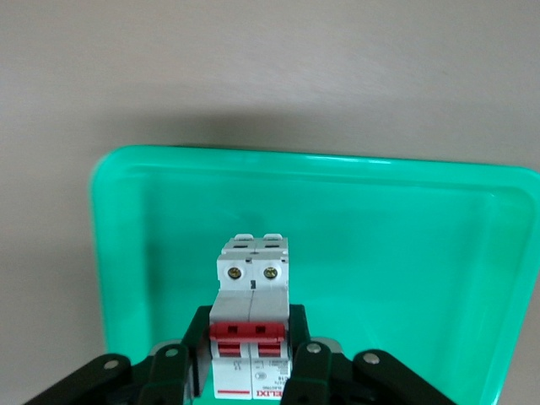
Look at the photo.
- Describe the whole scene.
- A shiny green tray with rounded corners lies on a plain, light grey-beige surface and runs out of the frame at the right. In front of it, two black gripper fingers come in from the bottom edge and close around a white circuit breaker with a red switch and two screw terminals. The tray looks otherwise empty in the part that can be seen.
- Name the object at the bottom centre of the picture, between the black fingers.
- It is a white two-pole circuit breaker with a red toggle.
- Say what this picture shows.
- A robot gripper's black fingers hold a white circuit breaker with a red switch over a green tray on a light grey surface.
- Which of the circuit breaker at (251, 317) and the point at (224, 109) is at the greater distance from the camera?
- the point at (224, 109)
